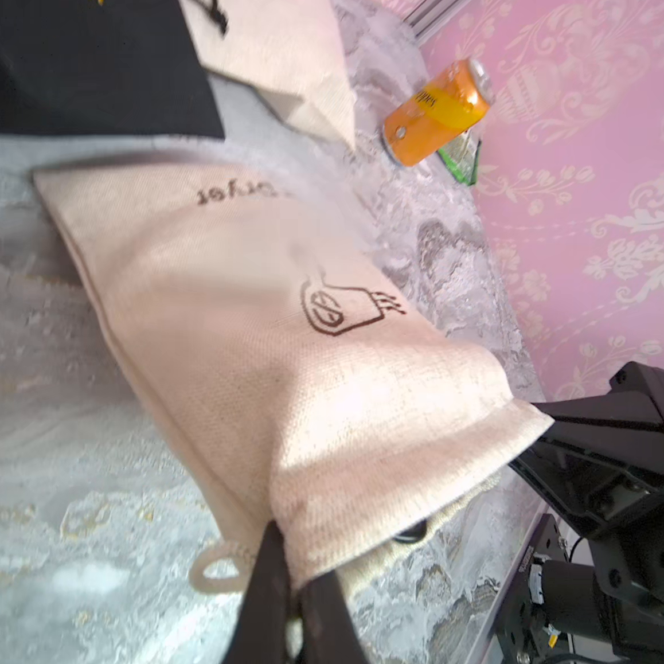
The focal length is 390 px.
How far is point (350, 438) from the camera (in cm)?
11.3
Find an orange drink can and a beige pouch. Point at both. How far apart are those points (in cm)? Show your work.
Orange drink can: pixel (449, 105), depth ≈ 41.5 cm
Beige pouch: pixel (281, 50), depth ≈ 29.0 cm
Difference across the image ≈ 17.8 cm
Depth difference = 41.5 - 29.0 = 12.5 cm
Distance = √(difference across the image² + depth difference²) = √(17.8² + 12.5²) = 21.8 cm
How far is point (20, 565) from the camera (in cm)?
16.5
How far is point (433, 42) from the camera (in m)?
0.702
